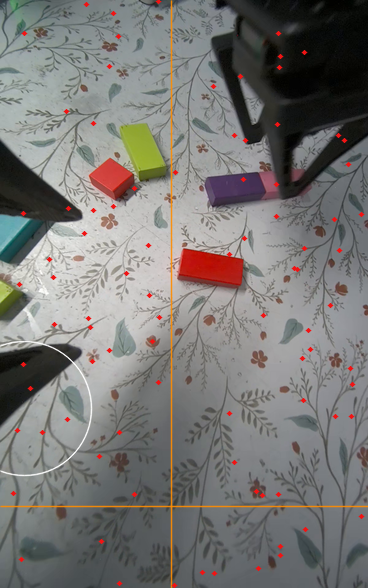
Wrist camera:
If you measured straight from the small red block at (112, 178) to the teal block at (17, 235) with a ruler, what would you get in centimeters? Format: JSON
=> {"estimate_cm": 9.9}
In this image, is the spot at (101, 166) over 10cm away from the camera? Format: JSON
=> {"estimate": true}
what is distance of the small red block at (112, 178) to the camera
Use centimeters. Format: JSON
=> {"estimate_cm": 21.0}
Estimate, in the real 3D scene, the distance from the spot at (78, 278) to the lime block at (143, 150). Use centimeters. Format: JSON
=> {"estimate_cm": 15.1}
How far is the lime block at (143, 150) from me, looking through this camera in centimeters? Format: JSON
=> {"estimate_cm": 22.4}
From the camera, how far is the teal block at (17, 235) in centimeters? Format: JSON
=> {"estimate_cm": 18.4}
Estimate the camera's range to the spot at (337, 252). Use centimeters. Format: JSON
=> {"estimate_cm": 25.4}
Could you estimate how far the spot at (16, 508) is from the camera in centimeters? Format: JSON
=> {"estimate_cm": 15.2}
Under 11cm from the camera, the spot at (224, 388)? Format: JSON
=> {"estimate": false}
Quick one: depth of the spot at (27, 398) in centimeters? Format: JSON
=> {"estimate_cm": 6.4}
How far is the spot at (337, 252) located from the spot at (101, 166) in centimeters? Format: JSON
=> {"estimate_cm": 27.1}
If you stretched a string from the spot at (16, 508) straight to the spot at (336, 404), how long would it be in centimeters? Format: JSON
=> {"estimate_cm": 26.8}
